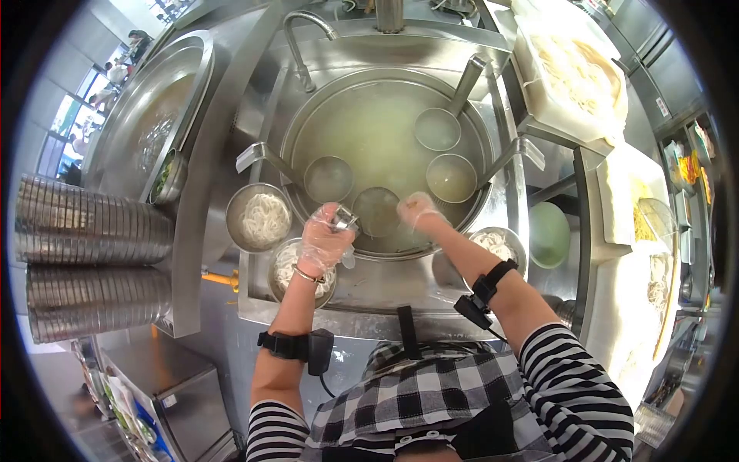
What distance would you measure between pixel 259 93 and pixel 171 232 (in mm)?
802

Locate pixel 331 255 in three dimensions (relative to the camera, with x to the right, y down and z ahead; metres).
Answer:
(-0.052, 0.033, 0.324)

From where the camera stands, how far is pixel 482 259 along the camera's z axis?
0.32 meters

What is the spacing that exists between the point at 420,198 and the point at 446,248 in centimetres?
11.4

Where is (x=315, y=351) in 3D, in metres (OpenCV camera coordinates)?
(-0.075, 0.169, 0.298)

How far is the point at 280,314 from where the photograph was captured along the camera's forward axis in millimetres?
305

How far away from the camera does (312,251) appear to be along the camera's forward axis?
31.7 cm

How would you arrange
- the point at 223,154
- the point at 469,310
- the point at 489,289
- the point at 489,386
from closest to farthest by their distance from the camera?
the point at 489,386 → the point at 489,289 → the point at 469,310 → the point at 223,154

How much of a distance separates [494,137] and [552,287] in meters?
1.01

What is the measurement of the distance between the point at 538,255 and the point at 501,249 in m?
0.93

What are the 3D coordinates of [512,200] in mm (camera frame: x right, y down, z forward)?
(348, -76, 499)

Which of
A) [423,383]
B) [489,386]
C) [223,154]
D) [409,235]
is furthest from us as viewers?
[223,154]

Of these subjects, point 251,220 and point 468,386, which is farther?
point 251,220

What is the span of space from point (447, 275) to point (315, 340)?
0.33 m

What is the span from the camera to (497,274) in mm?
295

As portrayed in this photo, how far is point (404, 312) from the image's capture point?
476 millimetres

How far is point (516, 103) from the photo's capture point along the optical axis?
524mm

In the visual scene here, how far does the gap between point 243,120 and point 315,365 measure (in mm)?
947

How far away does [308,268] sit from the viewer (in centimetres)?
31.9

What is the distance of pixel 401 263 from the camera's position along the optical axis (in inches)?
20.44

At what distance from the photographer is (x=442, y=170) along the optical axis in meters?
0.58

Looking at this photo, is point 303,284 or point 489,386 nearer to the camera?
point 489,386

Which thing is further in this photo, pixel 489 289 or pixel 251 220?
pixel 251 220
